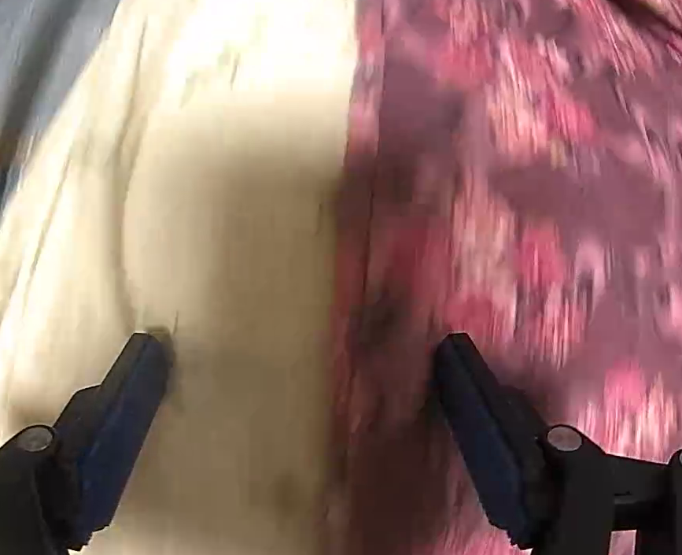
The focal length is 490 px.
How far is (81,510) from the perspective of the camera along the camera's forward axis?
64 millimetres

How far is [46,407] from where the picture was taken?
107 mm

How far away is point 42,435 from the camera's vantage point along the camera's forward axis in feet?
0.234

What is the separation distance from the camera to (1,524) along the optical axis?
51 mm

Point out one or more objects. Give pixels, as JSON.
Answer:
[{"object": "cream leaf-print cloth", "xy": [238, 110]}]

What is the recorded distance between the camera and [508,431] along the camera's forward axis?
8.6 centimetres

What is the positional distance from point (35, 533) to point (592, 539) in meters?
0.079

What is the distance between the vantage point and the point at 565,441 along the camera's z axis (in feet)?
0.258

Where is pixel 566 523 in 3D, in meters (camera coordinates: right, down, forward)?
(0.034, 0.038, 0.061)

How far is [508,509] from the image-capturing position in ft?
0.248

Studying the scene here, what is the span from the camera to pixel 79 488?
6.6 centimetres

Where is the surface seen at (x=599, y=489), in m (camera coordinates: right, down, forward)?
(0.042, 0.036, 0.066)
